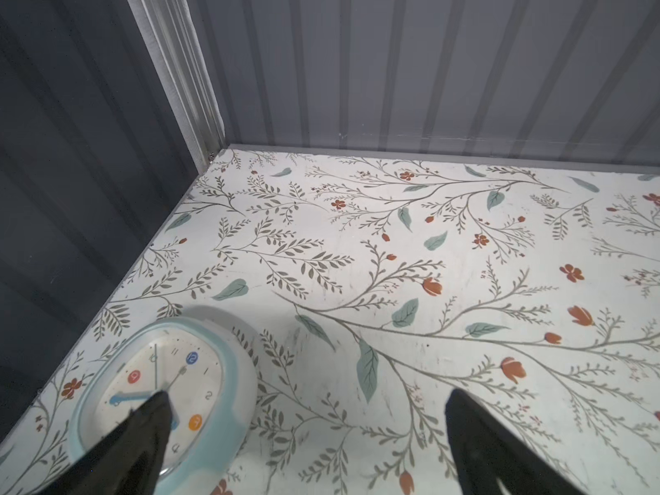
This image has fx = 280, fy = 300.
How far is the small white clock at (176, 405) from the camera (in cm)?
17.5
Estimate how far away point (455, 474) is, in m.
0.159
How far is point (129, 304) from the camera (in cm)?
25.0
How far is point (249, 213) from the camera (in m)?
0.313
